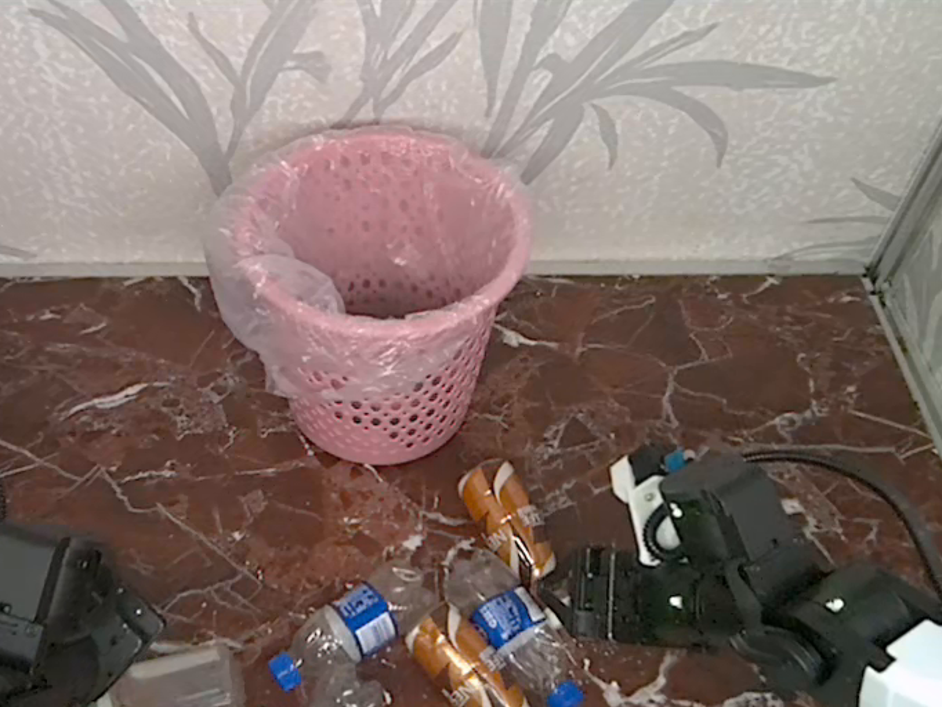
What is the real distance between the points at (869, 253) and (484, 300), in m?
0.679
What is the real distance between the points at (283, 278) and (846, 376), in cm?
67.8
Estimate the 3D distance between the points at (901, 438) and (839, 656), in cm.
62.4
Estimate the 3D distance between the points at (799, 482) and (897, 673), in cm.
54.6
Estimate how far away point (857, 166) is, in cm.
117.9
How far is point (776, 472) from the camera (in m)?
1.060
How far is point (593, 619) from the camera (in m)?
0.738
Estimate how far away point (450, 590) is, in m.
0.964
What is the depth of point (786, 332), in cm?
119.0
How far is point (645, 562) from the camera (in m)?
0.734
